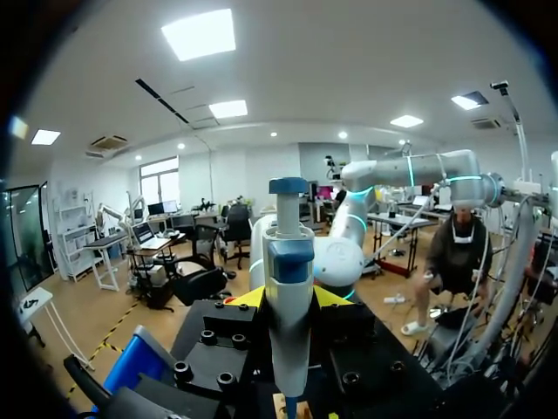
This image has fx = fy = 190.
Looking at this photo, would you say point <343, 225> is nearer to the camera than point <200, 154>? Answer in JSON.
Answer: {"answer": true}
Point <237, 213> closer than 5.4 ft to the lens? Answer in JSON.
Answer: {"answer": false}
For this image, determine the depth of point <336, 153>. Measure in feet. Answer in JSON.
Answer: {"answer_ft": 18.0}
